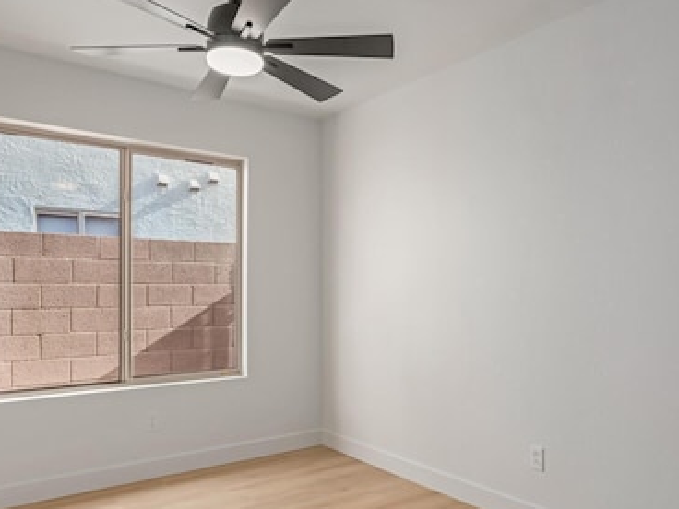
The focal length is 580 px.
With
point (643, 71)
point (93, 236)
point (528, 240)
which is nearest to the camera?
point (643, 71)

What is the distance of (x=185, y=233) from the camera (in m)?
4.17

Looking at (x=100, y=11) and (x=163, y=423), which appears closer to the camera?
(x=100, y=11)

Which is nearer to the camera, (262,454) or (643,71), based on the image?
(643,71)

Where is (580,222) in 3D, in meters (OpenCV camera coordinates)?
(1.15, -0.15, 2.70)

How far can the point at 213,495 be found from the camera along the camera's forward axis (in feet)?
11.2

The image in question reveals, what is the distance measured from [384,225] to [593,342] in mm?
1732

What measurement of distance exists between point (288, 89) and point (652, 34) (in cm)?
222

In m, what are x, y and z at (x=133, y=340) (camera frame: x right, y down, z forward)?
(-1.34, 0.57, 3.92)

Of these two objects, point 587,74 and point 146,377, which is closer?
point 587,74

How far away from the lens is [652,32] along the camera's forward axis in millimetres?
2477

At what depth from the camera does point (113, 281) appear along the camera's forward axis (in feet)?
12.8

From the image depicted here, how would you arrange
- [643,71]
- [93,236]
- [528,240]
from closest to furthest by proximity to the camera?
[643,71] < [528,240] < [93,236]

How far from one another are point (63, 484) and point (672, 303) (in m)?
3.41

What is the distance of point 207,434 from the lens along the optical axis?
13.1ft

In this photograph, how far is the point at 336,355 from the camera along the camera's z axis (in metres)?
4.42

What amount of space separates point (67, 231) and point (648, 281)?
10.8 ft

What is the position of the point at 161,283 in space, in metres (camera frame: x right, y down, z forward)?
(-1.20, 0.21, 4.06)

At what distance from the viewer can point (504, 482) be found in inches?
118

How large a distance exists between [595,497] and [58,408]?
9.86ft

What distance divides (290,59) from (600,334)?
2.27m

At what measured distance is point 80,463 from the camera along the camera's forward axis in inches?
140

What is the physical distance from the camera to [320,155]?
4.66 m
